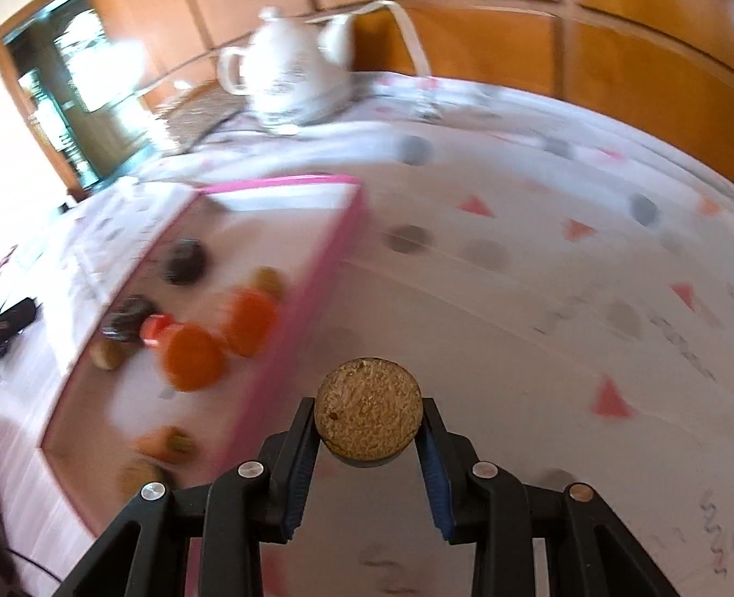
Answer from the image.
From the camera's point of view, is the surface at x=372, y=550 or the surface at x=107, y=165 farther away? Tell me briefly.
The surface at x=107, y=165 lies farther out.
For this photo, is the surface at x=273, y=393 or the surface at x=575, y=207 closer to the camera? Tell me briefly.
That's the surface at x=273, y=393.
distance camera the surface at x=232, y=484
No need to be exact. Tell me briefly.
67 mm.
